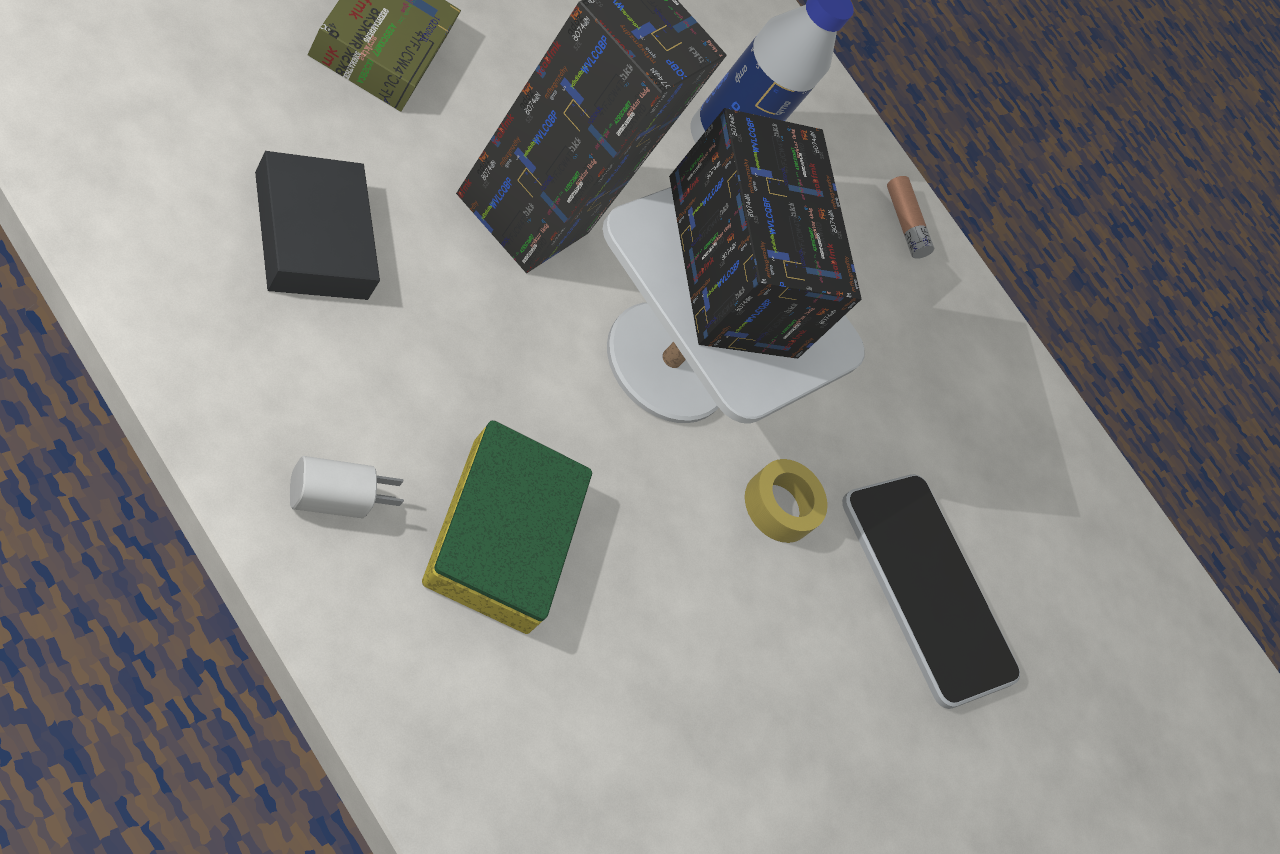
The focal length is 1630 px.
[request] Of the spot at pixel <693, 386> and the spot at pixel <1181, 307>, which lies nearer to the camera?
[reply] The spot at pixel <693, 386>
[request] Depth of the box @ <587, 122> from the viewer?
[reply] 0.968 m
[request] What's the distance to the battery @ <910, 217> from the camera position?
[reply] 1.252 m
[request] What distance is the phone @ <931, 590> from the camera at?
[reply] 1.094 m
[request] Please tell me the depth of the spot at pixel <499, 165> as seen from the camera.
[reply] 1.035 m
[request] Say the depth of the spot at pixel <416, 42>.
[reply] 1.082 m
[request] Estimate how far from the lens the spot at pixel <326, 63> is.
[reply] 1.071 m
